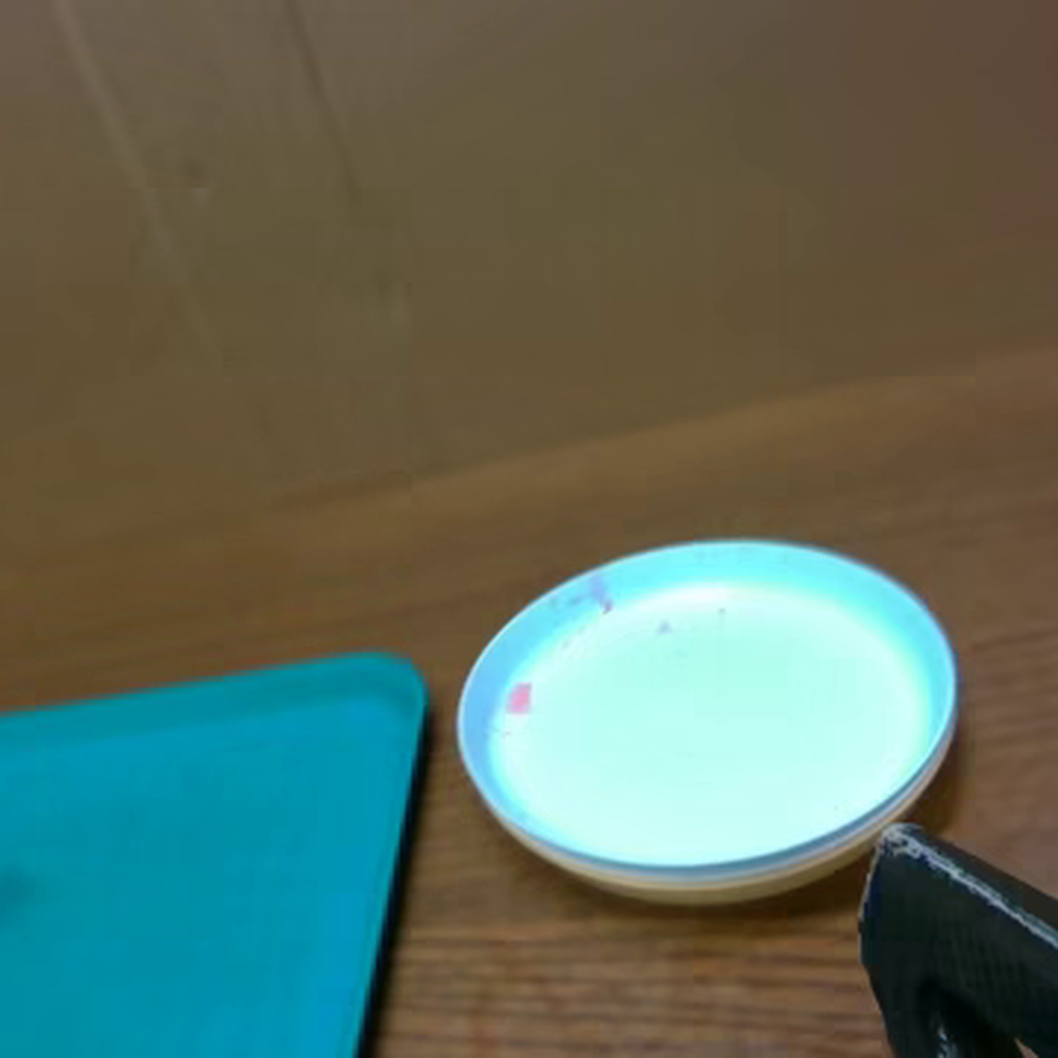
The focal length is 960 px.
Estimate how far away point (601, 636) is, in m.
0.443
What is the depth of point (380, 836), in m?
0.393
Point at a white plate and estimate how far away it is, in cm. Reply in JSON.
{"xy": [709, 709], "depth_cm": 38.7}
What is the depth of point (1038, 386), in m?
0.520
